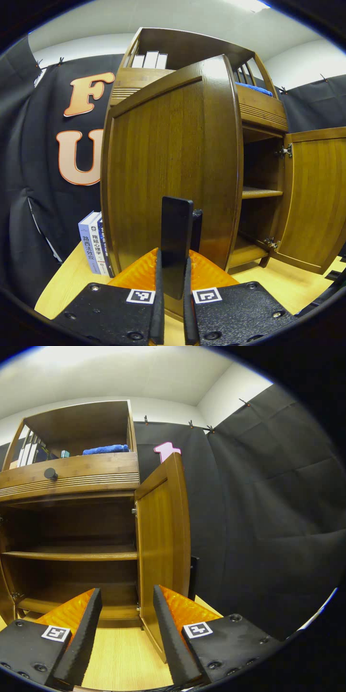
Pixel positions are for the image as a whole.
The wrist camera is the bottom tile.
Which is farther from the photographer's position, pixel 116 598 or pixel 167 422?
pixel 167 422

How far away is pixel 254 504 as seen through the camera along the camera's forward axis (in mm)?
934

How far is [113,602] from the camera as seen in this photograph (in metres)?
0.59

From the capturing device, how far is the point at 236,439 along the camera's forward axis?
0.99 m

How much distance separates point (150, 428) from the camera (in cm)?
106.1

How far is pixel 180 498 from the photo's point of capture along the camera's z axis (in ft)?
0.74

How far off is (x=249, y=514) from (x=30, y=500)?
3.896ft

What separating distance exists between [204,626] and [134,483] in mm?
478

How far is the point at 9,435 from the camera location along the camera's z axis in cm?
61.4

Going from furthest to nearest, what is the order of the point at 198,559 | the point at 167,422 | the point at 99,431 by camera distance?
1. the point at 167,422
2. the point at 99,431
3. the point at 198,559

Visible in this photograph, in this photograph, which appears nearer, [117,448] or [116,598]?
[117,448]

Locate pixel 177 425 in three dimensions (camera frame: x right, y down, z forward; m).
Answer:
(0.121, -0.919, 1.146)

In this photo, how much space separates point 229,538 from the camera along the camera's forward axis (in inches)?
43.07

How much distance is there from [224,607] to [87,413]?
1.74 meters

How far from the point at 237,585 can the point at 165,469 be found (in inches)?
42.48

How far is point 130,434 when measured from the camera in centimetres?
55.5

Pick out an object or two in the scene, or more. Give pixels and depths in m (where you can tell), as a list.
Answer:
- round knob (50, 473): 0.355 m
- blue cloth (105, 449): 0.500 m
- table (122, 653)
- wooden shoe cabinet (69, 475): 0.411 m

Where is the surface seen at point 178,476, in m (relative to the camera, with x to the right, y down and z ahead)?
(0.011, -0.071, 0.226)
